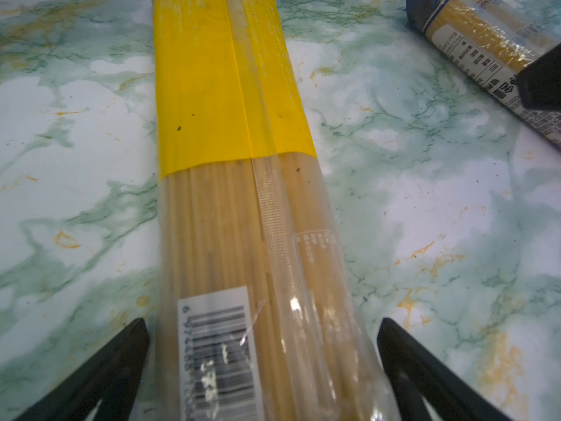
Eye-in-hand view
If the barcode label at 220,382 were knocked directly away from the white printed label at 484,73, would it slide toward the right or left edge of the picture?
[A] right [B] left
B
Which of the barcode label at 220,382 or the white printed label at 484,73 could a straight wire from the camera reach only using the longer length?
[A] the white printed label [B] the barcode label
A
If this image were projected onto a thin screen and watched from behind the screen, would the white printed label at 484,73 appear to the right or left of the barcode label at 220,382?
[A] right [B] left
B
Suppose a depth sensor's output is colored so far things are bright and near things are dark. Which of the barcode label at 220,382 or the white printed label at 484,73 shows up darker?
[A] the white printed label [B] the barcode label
B
